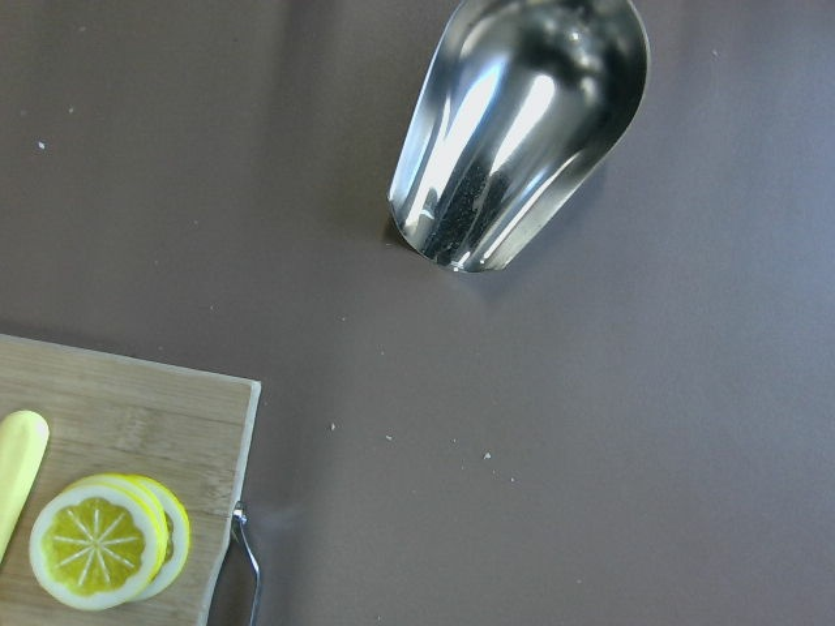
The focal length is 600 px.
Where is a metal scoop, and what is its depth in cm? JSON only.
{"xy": [535, 84], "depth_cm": 29.6}
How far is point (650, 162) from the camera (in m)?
0.320
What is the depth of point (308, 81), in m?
0.314
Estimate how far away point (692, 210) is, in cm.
32.0
